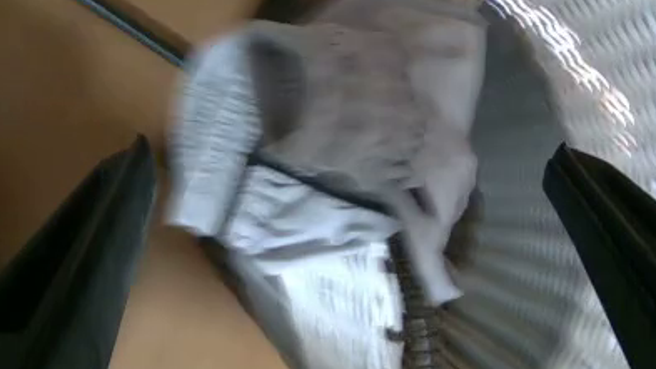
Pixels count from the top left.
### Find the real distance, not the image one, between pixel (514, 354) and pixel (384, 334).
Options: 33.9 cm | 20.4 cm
33.9 cm

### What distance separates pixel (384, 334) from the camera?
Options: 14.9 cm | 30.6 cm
30.6 cm

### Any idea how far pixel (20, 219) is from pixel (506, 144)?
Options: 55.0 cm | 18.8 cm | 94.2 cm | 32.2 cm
55.0 cm

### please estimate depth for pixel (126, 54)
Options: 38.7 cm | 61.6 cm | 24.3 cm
61.6 cm

